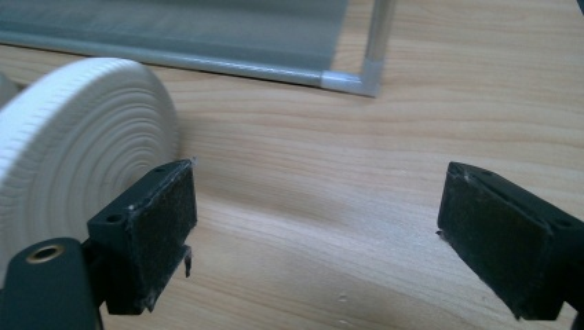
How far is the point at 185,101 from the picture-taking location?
0.196 m

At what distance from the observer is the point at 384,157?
16.4cm

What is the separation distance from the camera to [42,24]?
0.834ft

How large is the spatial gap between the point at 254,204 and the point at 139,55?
149mm

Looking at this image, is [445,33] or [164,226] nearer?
[164,226]

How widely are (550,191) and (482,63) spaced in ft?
0.320

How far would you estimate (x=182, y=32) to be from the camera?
0.238 m

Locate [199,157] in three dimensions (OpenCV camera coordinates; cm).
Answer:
(-5.3, -0.4, 17.1)

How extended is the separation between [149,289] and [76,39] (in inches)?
9.77

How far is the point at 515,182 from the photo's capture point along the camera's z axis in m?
0.152

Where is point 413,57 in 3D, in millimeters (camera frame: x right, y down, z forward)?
(85, -75, 208)

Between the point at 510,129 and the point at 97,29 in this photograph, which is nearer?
the point at 510,129

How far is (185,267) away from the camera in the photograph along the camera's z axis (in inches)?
5.21

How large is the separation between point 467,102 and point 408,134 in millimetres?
47

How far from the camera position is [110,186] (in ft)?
0.398

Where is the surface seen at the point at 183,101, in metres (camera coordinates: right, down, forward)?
(-0.071, -0.042, 0.196)

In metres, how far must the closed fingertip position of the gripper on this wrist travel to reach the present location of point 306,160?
0.054

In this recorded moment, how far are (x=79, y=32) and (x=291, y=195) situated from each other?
0.760 feet

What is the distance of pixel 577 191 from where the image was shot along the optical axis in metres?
0.147

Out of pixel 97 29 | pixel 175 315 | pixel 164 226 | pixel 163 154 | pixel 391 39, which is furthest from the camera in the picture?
pixel 97 29

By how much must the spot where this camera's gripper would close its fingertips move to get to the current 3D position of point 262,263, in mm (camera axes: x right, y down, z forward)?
(-22, 38, 23)

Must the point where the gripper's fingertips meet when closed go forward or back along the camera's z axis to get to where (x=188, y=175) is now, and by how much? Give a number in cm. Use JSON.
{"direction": "back", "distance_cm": 2.0}

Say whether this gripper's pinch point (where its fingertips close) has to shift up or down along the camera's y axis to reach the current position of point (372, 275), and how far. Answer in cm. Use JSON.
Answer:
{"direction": "down", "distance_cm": 4.2}

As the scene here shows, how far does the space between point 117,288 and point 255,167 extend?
4.12 inches

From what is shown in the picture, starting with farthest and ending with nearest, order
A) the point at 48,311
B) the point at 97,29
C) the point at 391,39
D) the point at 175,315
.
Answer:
the point at 97,29
the point at 391,39
the point at 175,315
the point at 48,311

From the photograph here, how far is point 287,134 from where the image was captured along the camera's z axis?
0.579 feet
